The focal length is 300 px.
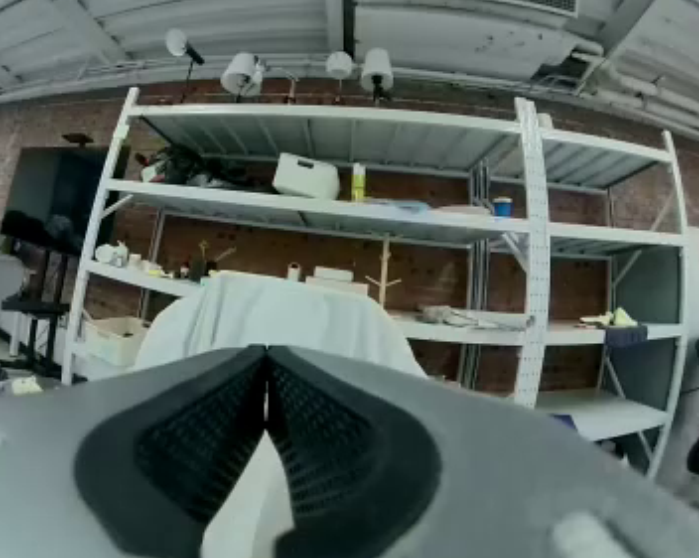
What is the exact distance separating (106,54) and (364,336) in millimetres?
2914

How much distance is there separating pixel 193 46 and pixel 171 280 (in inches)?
80.65

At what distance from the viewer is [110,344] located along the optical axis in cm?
103.3

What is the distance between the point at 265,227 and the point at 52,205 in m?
1.411

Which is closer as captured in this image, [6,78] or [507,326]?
[507,326]

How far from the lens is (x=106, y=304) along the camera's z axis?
1.692 meters

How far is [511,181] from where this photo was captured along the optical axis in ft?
5.777

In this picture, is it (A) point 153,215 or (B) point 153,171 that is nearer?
(B) point 153,171

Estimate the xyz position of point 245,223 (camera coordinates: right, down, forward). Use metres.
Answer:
(-0.627, -0.326, 1.724)

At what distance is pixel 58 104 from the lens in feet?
5.370

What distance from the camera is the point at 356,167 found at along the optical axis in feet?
4.327

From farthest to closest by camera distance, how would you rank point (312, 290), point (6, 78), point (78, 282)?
point (6, 78) > point (78, 282) > point (312, 290)

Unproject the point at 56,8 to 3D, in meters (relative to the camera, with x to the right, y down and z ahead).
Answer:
(-1.952, -1.791, 0.853)

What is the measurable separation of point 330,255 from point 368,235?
0.246m

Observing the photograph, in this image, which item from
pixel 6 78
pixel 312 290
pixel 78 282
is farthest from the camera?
pixel 6 78

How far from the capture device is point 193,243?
1720 mm

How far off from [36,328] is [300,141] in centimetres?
215.0

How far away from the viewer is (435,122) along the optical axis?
44.48 inches

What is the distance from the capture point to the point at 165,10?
1289 millimetres

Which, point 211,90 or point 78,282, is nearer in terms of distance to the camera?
point 78,282

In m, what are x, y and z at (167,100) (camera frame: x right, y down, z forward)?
(-1.359, -1.341, 1.723)

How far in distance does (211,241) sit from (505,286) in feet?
5.899

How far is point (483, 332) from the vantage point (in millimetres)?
1106
